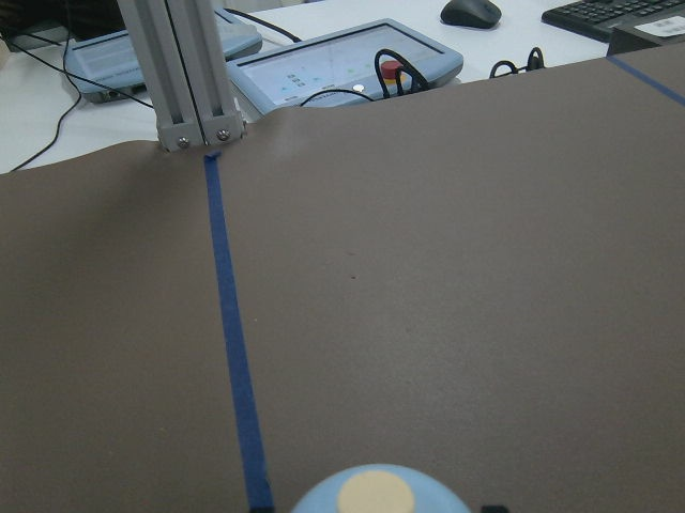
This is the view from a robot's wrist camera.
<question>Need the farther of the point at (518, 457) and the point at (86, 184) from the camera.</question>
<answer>The point at (86, 184).</answer>
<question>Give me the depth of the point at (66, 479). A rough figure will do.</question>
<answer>8 in.</answer>
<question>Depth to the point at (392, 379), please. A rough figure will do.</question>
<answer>9 in.</answer>
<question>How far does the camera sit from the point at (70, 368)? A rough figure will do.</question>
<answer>10 in.</answer>
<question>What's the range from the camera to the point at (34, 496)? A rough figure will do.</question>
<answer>8 in.</answer>
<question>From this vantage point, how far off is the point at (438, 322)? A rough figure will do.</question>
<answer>10 in.</answer>
